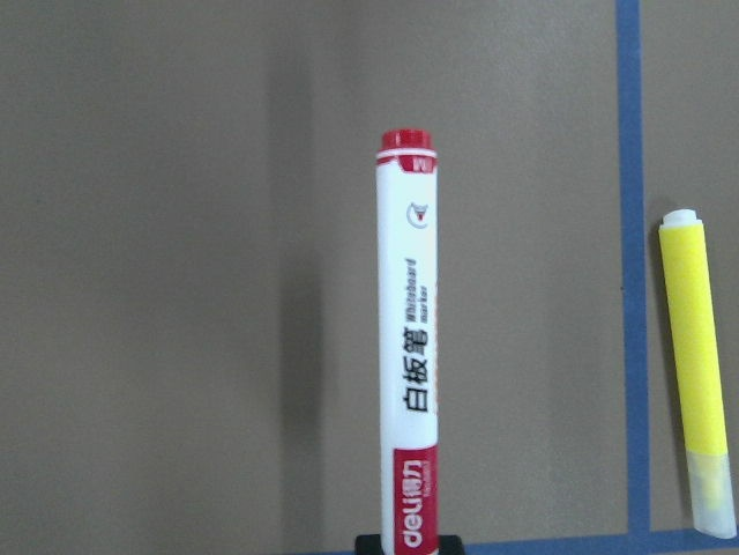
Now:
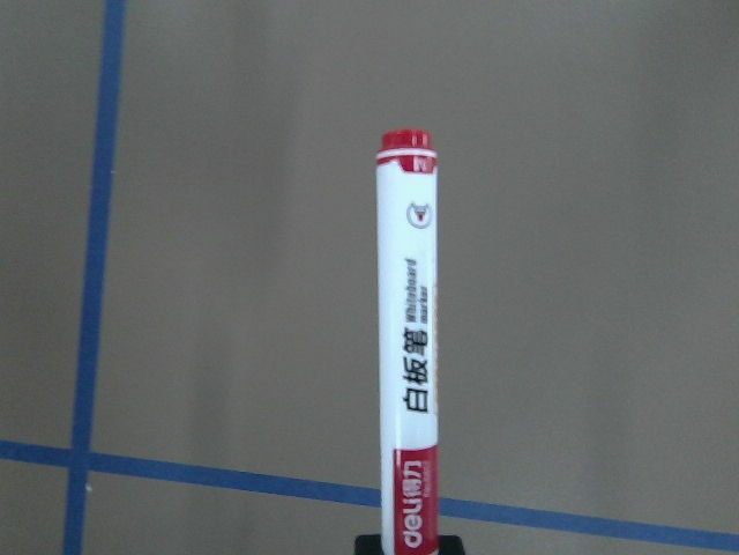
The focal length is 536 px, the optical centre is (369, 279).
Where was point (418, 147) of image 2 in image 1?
moved
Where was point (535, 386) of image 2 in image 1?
[128, 385]
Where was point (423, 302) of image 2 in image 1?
moved
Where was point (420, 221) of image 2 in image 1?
moved
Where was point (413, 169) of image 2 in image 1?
moved
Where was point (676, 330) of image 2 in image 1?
[319, 253]
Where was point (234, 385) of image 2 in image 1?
out of view
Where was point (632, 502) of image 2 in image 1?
[328, 521]
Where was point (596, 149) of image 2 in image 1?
[119, 19]
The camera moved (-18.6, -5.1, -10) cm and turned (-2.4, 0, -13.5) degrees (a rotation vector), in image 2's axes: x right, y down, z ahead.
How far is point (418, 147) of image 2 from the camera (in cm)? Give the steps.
In image 1: it moved, so can't triangulate
Depth by eye ~ 12.8 cm
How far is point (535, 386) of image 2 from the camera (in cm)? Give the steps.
In image 1: (128, 385)
Lens distortion: small
Without the rotation = (128, 385) rotated by (2.4, 0, 13.5) degrees = (114, 303)
Shift in x = 114 - 535 = -421 px
Pixels from centre = 114 - 369 = -255 px
Depth = (focal length * move right - pixels from centre * move ahead) / shift = (536 * (-18.6) - (-255) * (-10)) / (-421) = (-9969.6 - 2550) / (-421) = -12519.6 / (-421) = 29.7 cm
